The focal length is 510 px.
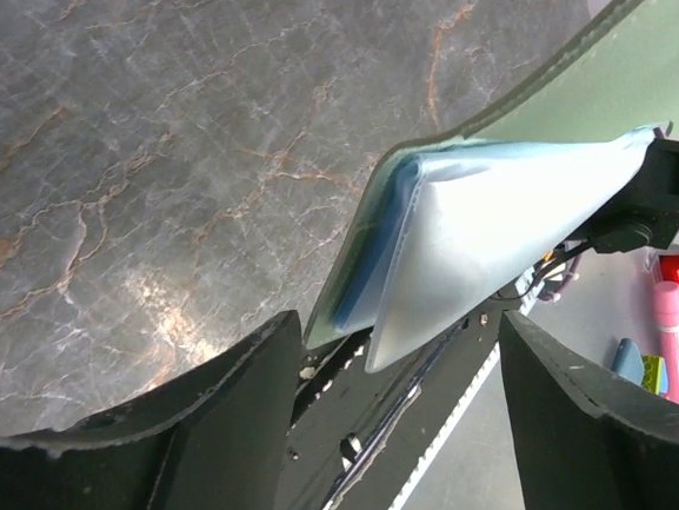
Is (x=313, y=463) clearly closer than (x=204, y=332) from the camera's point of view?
No

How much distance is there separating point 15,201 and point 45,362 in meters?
0.070

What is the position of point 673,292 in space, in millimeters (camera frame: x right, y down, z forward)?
(493, 56, 693)

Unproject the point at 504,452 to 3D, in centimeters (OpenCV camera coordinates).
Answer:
(15.7, 18.9, 46.8)

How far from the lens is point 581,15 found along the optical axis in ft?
1.858

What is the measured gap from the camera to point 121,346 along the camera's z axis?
10.19 inches

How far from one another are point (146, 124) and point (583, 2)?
541 mm

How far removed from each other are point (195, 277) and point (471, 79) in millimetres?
291

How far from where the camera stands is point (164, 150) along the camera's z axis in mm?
270

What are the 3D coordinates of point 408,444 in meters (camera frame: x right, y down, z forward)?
(0.053, 0.144, 0.381)

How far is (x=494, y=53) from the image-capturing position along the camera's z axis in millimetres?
453

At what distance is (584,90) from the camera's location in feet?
0.289

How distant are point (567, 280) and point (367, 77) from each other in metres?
0.332

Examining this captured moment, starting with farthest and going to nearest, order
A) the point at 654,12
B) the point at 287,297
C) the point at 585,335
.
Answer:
the point at 585,335, the point at 287,297, the point at 654,12

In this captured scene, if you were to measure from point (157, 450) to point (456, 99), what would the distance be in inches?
15.93

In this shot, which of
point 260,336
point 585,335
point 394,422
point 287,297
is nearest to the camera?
point 260,336

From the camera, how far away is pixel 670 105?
0.335 feet

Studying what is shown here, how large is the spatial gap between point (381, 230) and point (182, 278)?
19.1 centimetres

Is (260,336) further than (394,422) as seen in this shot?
No

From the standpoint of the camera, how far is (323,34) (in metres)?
0.331

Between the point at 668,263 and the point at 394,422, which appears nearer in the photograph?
the point at 394,422

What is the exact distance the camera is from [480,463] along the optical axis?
0.444 meters

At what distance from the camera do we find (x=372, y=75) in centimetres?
35.8
